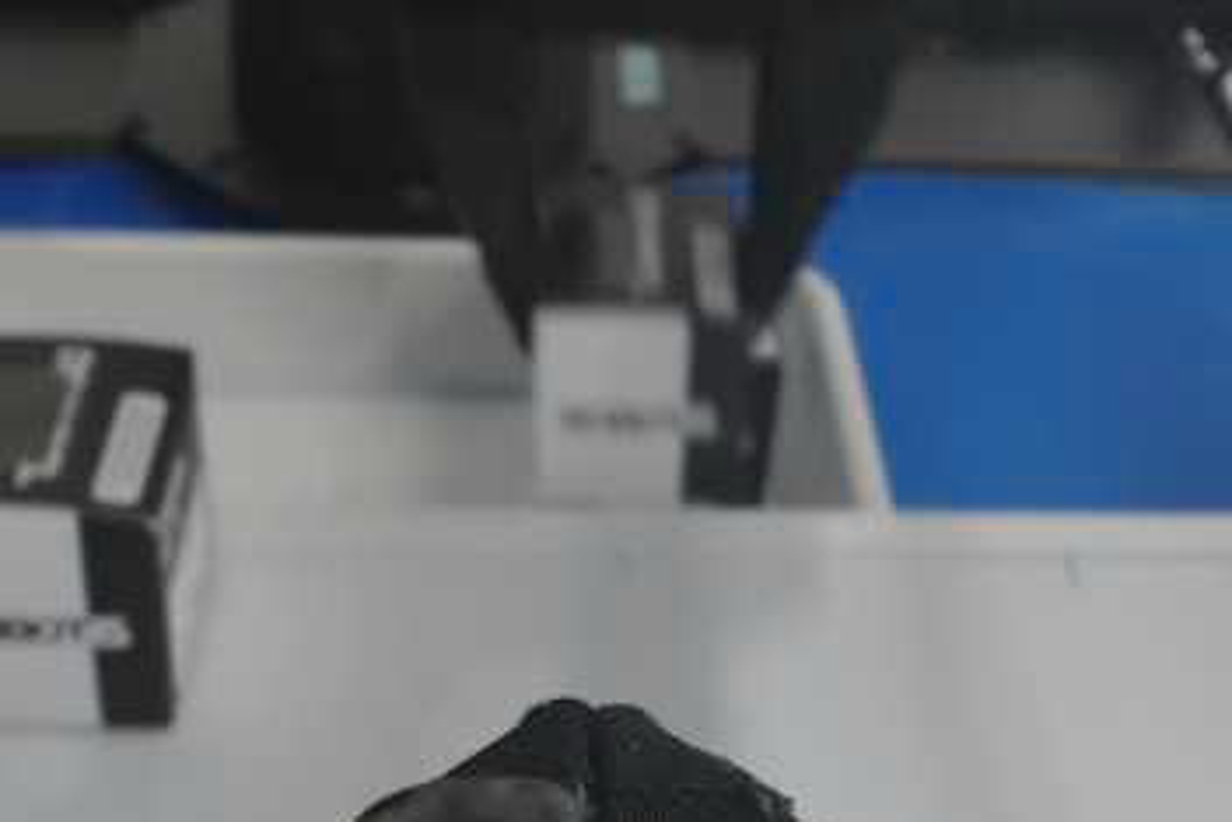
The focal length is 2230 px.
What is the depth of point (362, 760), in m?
0.430
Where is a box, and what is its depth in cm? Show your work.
Location: (54, 505)
Opposite edges: (50, 341), (50, 722)
Size in pixels = 722 - 341 = 381 px
Real size ~ 7.4 cm
Distance = focal length * real size / size in pixels = 2230 * 7.4 / 381 = 43.3 cm
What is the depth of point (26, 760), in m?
0.423
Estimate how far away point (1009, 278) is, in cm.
70.5
